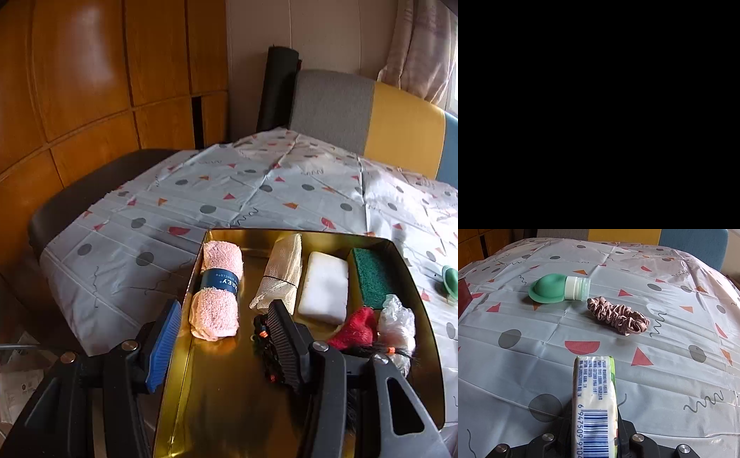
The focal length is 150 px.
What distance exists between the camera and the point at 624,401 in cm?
13.0

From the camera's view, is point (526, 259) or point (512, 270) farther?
point (526, 259)

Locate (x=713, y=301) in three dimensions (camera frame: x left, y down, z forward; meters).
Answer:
(-0.277, -0.115, 0.292)

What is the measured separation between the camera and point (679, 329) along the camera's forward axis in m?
0.207

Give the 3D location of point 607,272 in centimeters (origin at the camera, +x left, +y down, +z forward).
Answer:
(-1.9, -15.4, 31.1)

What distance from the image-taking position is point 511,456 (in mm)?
54

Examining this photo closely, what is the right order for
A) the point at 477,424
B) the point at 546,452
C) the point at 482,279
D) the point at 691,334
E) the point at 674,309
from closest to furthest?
the point at 546,452, the point at 477,424, the point at 691,334, the point at 674,309, the point at 482,279

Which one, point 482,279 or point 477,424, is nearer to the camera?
point 477,424

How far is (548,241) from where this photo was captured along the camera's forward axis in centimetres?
52.8

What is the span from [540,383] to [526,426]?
42 mm

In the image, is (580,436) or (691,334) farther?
(691,334)

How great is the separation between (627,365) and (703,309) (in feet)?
0.785

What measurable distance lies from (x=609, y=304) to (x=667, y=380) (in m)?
0.122

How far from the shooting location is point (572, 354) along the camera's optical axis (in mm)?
158

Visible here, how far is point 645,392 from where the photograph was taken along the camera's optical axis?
0.451 ft

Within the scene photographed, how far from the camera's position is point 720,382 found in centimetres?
15.3

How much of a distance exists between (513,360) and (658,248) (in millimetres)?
695

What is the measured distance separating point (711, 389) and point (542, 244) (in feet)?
2.087

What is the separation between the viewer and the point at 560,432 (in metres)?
0.075

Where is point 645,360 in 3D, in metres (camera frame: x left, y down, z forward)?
(-0.051, 0.017, 0.164)

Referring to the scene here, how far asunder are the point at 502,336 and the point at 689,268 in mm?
492

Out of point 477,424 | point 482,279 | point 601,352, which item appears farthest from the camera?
point 482,279

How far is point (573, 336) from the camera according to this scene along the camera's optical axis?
176mm
